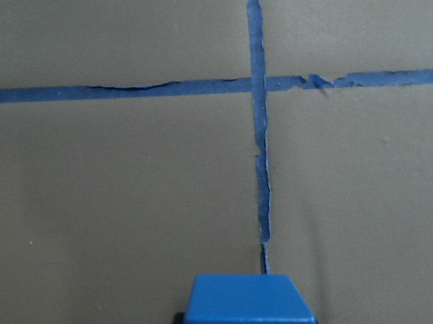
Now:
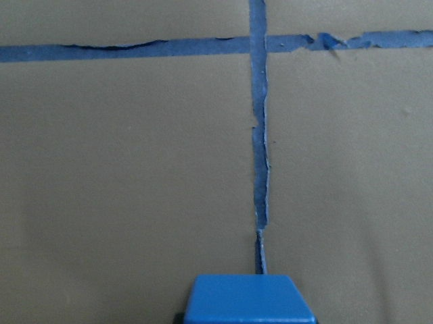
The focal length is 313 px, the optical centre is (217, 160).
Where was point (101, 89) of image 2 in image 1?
[124, 124]
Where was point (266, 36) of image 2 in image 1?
[265, 77]
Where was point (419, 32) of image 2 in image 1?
[394, 72]
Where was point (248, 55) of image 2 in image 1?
[250, 93]
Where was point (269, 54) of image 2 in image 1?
[268, 92]
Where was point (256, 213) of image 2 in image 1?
[261, 228]
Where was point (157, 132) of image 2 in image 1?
[173, 161]
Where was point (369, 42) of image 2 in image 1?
[352, 82]
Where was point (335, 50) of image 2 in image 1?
[324, 89]
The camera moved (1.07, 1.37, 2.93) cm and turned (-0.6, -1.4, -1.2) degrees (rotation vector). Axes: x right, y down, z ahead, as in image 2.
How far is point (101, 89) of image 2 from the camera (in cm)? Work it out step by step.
Same point in image 1: (124, 124)
Lens distortion: small
Corrected for the turn = (124, 124) rotated by (0.6, 1.4, 1.2) degrees = (133, 119)
Shift in x = 133 - 101 = 32 px
Pixels from centre = 133 - 217 = -84 px
Depth = (focal length × move right - pixels from centre × move ahead) / shift = (313 × 1.07 - (-84) × 2.93) / 32 = (334.91 - (-246.12)) / 32 = 581.03 / 32 = 18.2 cm
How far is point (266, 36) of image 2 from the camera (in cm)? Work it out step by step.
Same point in image 1: (265, 77)
Lens distortion: small
Corrected for the turn = (265, 77) rotated by (0.6, 1.4, 1.2) degrees = (275, 74)
Shift in y = 74 - 36 = 38 px
Pixels from centre = 74 - 160 = -86 px
Depth = (focal length × move down - pixels from centre × move ahead) / shift = (313 × 1.37 - (-86) × 2.93) / 38 = (428.81 - (-251.98)) / 38 = 680.79 / 38 = 17.9 cm
